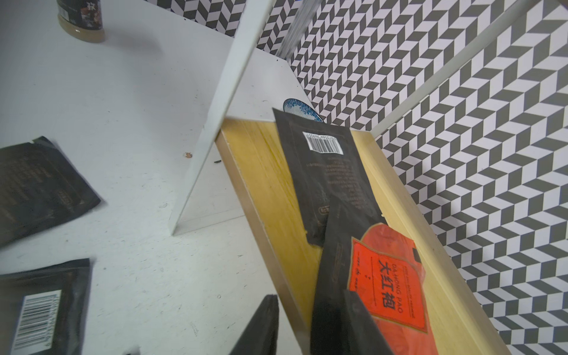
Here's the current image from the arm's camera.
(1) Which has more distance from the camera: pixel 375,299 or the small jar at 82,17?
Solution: small jar at 82,17
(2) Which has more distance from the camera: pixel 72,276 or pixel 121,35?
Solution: pixel 121,35
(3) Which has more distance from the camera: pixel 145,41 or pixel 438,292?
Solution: pixel 145,41
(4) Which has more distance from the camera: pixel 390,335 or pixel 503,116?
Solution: pixel 503,116
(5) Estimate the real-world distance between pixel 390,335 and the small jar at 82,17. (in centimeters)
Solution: 42.9
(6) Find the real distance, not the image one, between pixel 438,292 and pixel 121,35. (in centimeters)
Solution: 52.6
